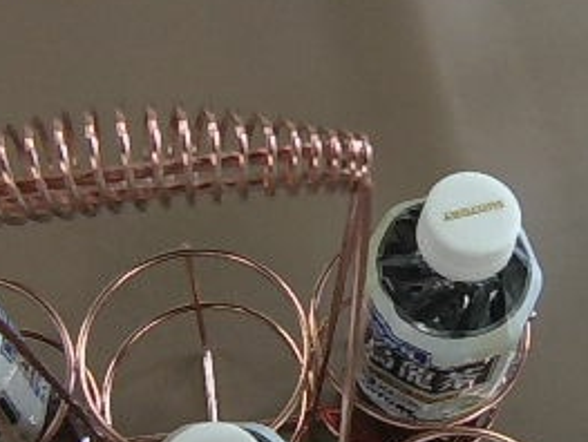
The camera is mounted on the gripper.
Is the point at <124, 262> further away from the camera than the point at <434, 369>?
(A) No
(B) Yes
=> (B)
Does the point at <61, 309> sit beyond the 30 centimetres mark from the camera?
(A) No
(B) Yes
=> (B)
Which is the closer of the two, the point at <551, 382> or the point at <378, 284>?
(A) the point at <378, 284>
(B) the point at <551, 382>
=> (A)
Tell me the distance between the camera and the point at <542, 101>.
(A) 59 centimetres
(B) 100 centimetres
(C) 35 centimetres
(D) 21 centimetres
=> (A)
What's the camera's distance to the point at <363, 126>?
(A) 266 centimetres
(B) 568 centimetres
(C) 125 centimetres
(D) 58 centimetres
=> (D)
